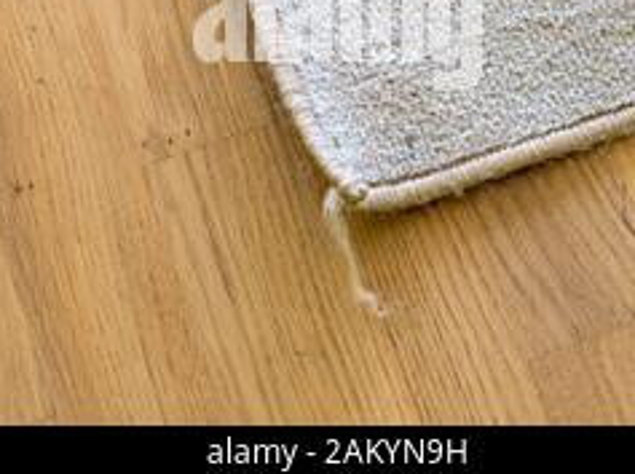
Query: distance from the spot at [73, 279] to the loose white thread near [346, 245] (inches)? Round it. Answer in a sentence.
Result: In the real scene, the spot at [73, 279] and the loose white thread near [346, 245] are separated by 5 inches, point to point.
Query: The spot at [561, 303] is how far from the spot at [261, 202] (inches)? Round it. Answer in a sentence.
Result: The straight-line distance between the spot at [261, 202] and the spot at [561, 303] is 6 inches.
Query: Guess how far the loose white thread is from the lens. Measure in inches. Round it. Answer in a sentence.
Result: In this image, the depth of the loose white thread is roughly 42 inches.
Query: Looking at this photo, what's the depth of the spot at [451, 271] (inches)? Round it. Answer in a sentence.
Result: The spot at [451, 271] is at a depth of 42 inches.
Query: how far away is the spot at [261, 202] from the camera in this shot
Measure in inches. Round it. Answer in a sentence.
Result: The camera depth at the spot at [261, 202] is 43 inches.
